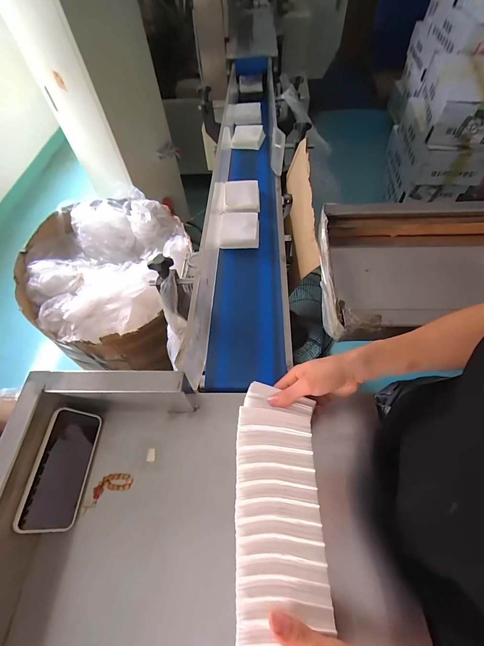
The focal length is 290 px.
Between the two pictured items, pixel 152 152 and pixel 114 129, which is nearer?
pixel 114 129

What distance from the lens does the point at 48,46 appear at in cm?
123.6

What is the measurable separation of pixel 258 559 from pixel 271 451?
0.108 metres

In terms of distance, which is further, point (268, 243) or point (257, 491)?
point (268, 243)

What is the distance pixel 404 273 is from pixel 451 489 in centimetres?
110.0

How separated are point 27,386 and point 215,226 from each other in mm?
486

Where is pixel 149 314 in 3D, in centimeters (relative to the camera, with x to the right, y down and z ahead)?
(-32.8, -3.0, 101.6)

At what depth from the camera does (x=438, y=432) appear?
0.281 meters

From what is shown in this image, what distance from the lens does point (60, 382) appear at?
0.414 m

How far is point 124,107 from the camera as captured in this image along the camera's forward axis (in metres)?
1.340

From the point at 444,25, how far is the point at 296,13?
2.296 ft

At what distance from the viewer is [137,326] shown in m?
0.986

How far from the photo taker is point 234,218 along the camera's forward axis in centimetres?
69.2

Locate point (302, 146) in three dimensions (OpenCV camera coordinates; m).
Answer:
(0.151, -0.440, 0.716)

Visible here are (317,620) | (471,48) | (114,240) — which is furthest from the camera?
(471,48)

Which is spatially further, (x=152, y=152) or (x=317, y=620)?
(x=152, y=152)

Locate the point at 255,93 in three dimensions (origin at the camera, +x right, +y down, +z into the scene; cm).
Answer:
(5.1, -88.8, 110.9)

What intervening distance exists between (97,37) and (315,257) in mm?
1319

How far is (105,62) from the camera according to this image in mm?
1181

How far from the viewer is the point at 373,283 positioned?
3.960ft

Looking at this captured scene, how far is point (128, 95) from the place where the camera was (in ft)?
4.328

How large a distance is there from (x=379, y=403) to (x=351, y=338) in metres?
0.118

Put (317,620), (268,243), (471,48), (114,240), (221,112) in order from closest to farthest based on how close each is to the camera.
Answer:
(317,620) < (268,243) < (221,112) < (114,240) < (471,48)
